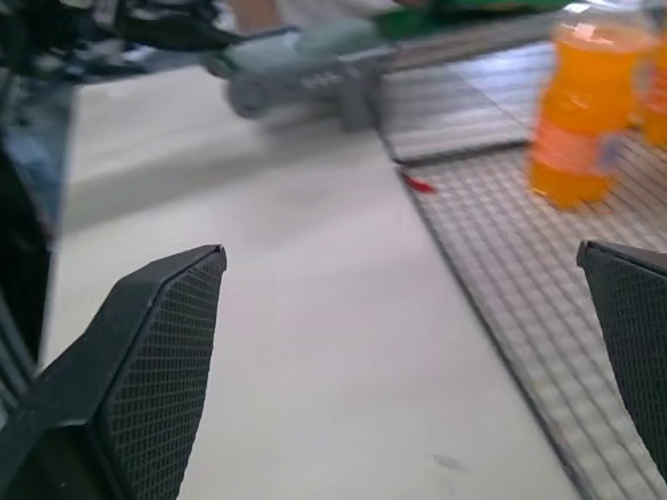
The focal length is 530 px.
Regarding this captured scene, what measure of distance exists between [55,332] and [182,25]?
229mm

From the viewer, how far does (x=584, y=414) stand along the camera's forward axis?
9.64 inches

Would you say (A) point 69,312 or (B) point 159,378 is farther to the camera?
(A) point 69,312

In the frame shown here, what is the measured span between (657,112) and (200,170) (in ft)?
1.219

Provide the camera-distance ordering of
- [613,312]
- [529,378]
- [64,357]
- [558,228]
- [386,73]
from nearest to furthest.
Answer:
[64,357] → [613,312] → [529,378] → [558,228] → [386,73]

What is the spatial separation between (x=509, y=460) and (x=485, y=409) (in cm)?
2.7

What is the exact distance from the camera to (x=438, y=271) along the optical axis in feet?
1.062

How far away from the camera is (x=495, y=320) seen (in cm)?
29.1

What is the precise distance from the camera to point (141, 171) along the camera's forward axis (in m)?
0.449

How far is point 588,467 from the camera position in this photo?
22.5 cm

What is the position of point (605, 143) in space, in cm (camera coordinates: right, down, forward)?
(17.3, -6.8, 32.2)

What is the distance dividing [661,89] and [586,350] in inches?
9.52

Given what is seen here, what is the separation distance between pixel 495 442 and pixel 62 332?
250 millimetres

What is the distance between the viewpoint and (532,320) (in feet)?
0.953

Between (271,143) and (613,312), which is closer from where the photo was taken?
(613,312)

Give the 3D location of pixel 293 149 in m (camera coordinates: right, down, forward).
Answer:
(-0.034, -0.088, 0.451)

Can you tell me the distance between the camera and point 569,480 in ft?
0.726

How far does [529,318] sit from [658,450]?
226 millimetres

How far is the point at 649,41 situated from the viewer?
292 millimetres

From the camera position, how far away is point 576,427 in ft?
0.786

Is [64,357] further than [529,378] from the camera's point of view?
No

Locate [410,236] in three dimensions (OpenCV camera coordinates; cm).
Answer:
(5.2, -0.9, 35.1)

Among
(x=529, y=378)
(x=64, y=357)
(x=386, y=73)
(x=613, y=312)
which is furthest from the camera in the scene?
(x=386, y=73)
